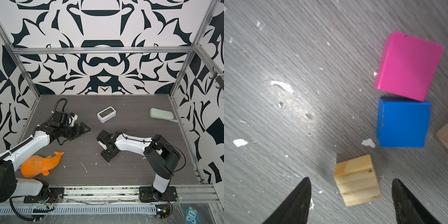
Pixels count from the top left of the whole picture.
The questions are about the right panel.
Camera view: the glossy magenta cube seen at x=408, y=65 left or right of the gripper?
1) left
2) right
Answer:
2)
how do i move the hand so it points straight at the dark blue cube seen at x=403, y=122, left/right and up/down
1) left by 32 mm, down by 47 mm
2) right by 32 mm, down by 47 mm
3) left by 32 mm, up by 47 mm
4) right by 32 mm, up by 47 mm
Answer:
4)
